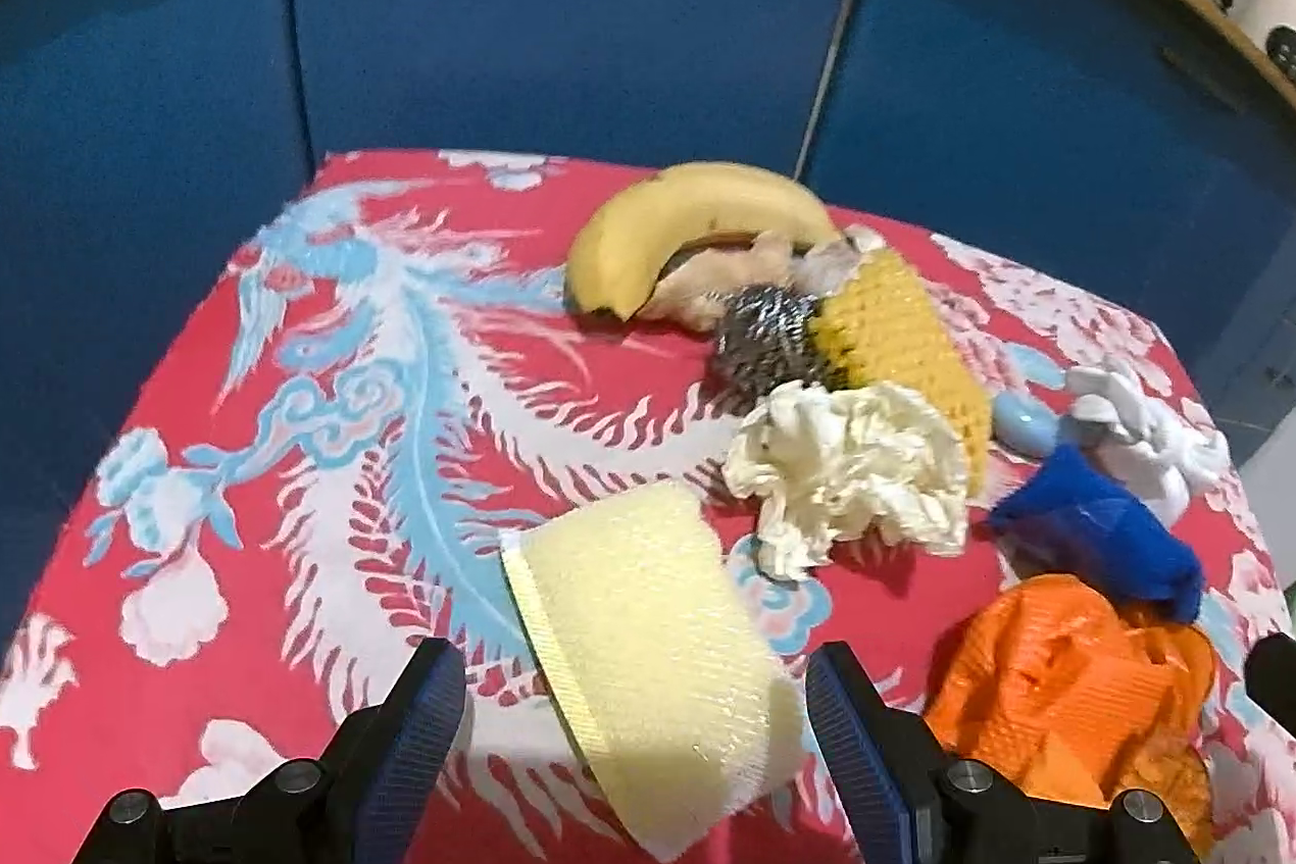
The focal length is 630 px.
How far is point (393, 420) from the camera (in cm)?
19.9
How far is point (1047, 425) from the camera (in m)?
0.217
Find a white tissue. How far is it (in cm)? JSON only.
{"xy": [834, 466], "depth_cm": 16.3}
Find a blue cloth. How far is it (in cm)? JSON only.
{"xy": [1072, 517], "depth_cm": 16.7}
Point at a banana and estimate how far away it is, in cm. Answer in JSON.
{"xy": [697, 204], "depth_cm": 25.5}
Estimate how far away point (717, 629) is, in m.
0.147
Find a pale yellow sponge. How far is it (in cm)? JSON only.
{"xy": [681, 711], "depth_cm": 13.5}
